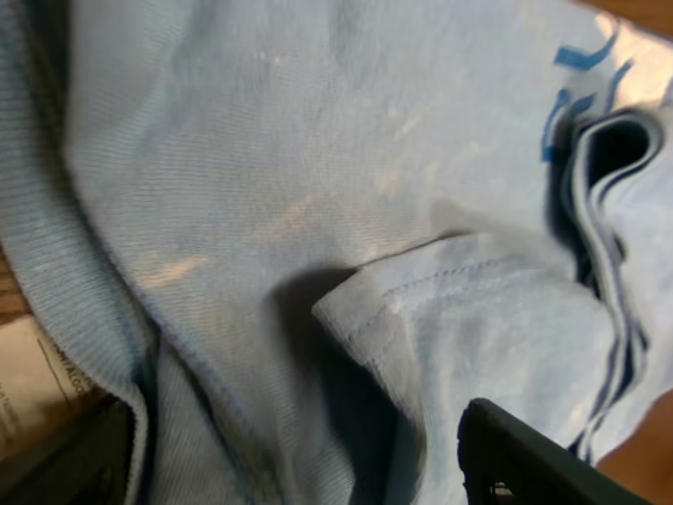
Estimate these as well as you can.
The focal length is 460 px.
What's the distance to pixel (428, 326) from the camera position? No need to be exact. 12 cm
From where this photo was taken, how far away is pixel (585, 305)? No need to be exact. 16 cm
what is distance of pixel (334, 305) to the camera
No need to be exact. 10 cm
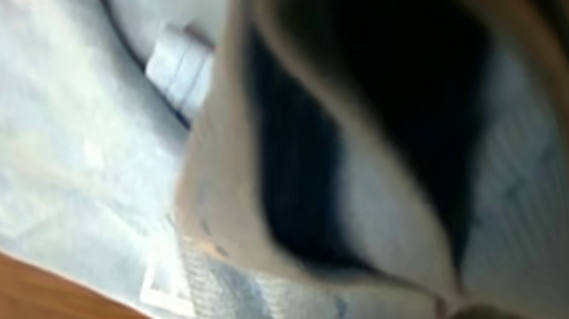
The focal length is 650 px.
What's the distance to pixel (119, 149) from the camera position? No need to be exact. 22 cm
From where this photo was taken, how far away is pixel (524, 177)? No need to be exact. 8 cm
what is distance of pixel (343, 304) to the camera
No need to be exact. 8 cm
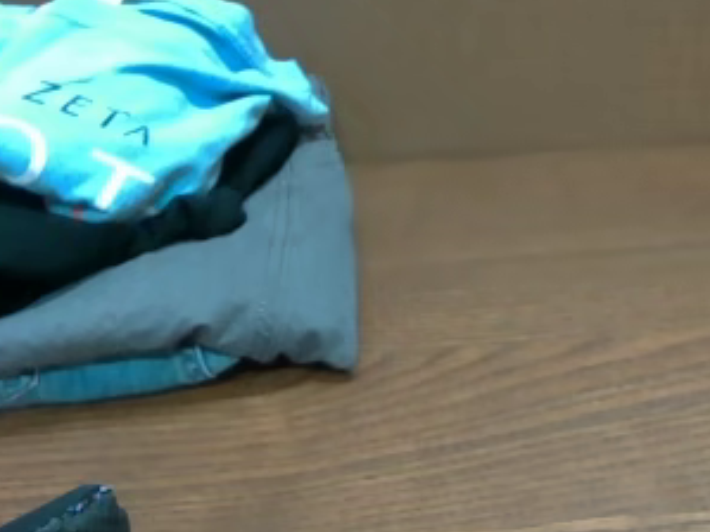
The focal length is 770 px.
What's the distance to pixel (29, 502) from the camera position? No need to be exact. 35 cm
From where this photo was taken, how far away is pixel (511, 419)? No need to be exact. 35 cm
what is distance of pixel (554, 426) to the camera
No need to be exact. 34 cm
